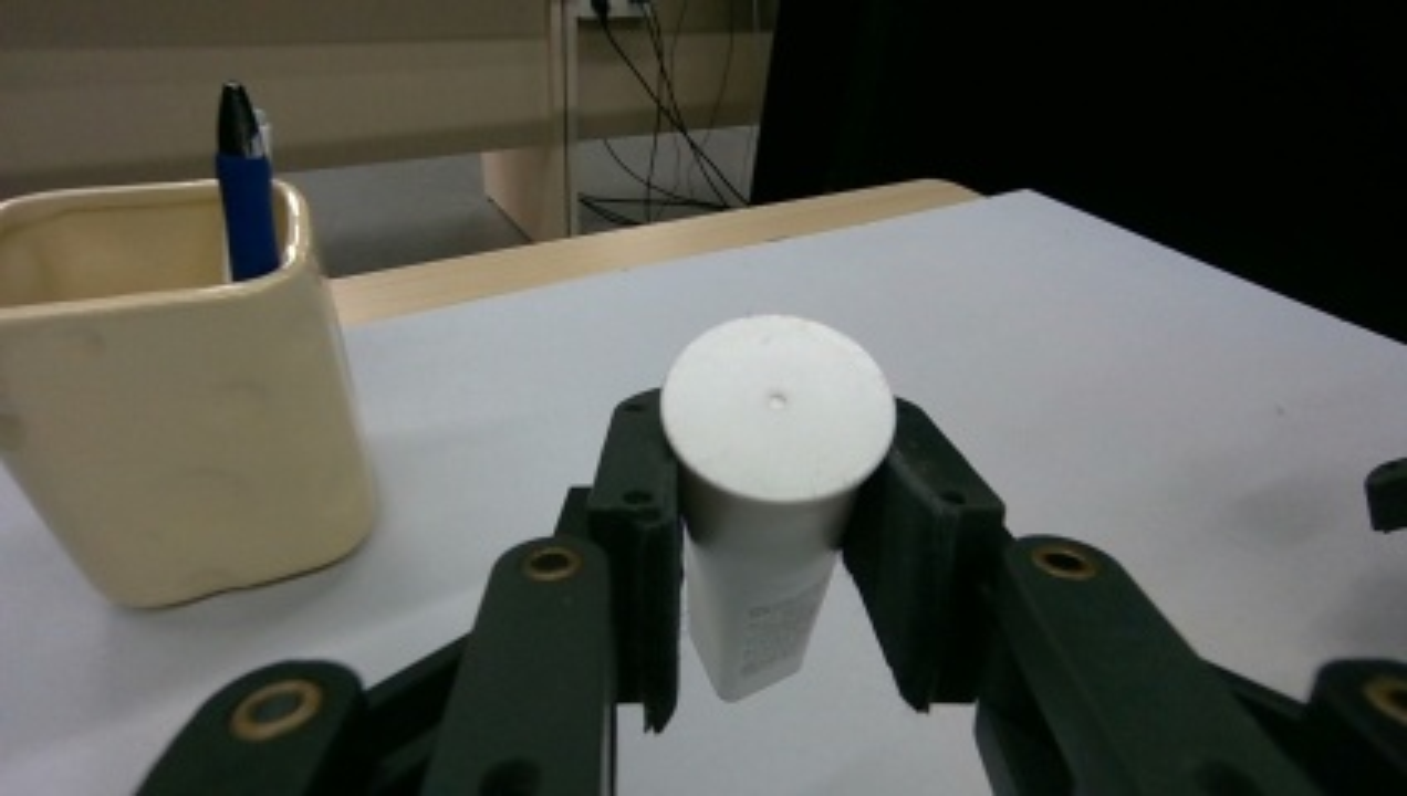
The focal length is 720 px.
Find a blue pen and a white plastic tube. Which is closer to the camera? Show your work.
Blue pen: pixel (243, 177), depth ≈ 17.9 cm
White plastic tube: pixel (774, 482), depth ≈ 8.5 cm
Depths: 8.5 < 17.9
Answer: white plastic tube
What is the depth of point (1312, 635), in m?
0.27
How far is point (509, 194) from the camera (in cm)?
203.5
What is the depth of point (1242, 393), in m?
0.40
